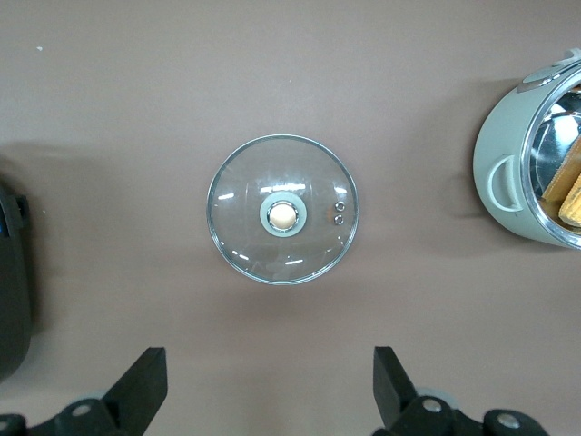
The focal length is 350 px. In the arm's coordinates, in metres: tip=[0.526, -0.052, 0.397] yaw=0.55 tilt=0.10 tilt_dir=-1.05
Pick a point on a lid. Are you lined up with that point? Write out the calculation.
Lid: at (283, 206)
Going straight down, the gripper lands at: (286, 219)
Gap right in the picture ≈ -0.004 m
Gap up in the picture ≈ 0.018 m
Picture right, in the arm's axes = (cos(yaw), sin(yaw)) = (cos(0.55), sin(0.55)) = (0.853, 0.523)
Picture up, in the arm's axes = (-sin(yaw), cos(yaw)) = (-0.523, 0.853)
Move = gap right × picture right + gap up × picture up = -0.004 × (0.853, 0.523) + 0.018 × (-0.523, 0.853) = (-0.013, 0.013) m
Target = tip + move = (0.526, -0.052) + (-0.013, 0.013) = (0.513, -0.039) m
Distance to move = √((-0.013)² + 0.013²) = 0.018 m
Lined up (within 0.02 m)? 0.018 < 0.02, so yes
